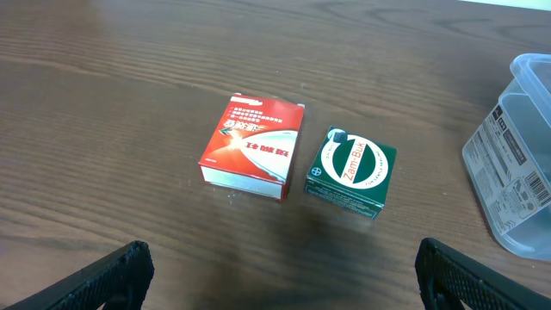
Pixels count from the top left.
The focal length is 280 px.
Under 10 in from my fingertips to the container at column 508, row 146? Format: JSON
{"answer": true}
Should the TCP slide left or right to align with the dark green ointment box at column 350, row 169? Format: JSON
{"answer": "right"}
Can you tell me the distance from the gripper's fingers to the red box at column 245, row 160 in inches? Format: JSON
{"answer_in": 5.3}
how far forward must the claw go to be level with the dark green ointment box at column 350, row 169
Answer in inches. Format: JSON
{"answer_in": 5.1}
